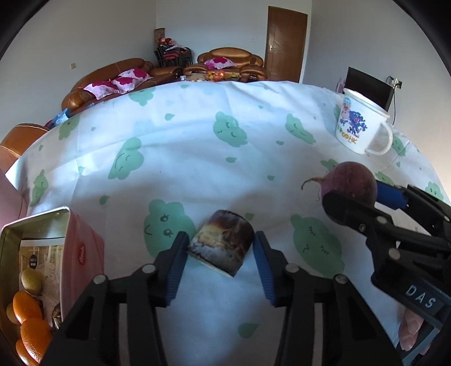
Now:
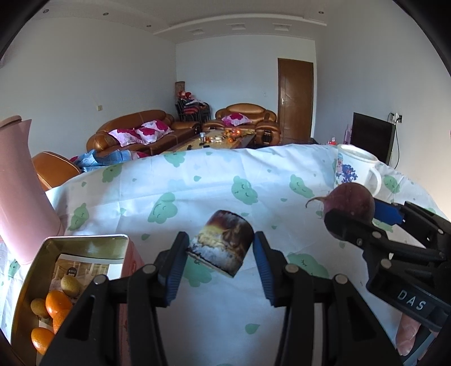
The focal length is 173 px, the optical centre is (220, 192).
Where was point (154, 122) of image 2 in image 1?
[131, 71]
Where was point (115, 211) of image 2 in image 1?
[74, 172]
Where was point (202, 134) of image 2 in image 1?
[183, 77]
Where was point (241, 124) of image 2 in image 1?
[225, 67]
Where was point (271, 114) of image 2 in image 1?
[257, 58]
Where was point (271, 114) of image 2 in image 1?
[258, 58]
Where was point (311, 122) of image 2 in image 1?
[300, 70]
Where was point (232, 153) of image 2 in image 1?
[214, 85]
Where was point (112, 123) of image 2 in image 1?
[87, 78]
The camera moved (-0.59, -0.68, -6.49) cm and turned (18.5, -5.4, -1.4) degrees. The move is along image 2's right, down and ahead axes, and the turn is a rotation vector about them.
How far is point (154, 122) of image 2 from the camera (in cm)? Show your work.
Same point in image 1: (131, 71)
Lens distortion: too large to triangulate
Depth by eye ≈ 265.9 cm
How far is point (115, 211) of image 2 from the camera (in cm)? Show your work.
Same point in image 1: (74, 172)
Lens distortion: too large to triangulate
Depth by eye ≈ 26.2 cm
